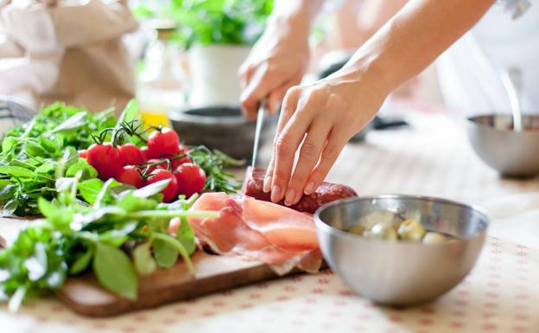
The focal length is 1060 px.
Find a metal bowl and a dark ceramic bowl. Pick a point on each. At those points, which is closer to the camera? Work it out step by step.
Metal bowl: pixel (401, 257), depth ≈ 83.7 cm
Dark ceramic bowl: pixel (220, 129), depth ≈ 129.2 cm
Depths: 83.7 < 129.2
Closer: metal bowl
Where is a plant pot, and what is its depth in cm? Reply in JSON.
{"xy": [216, 73], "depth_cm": 164.8}
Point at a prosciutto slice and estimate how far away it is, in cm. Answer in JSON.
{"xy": [258, 233], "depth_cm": 95.4}
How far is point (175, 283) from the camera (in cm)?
88.6
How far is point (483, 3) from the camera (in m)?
1.081
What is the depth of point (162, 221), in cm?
90.7
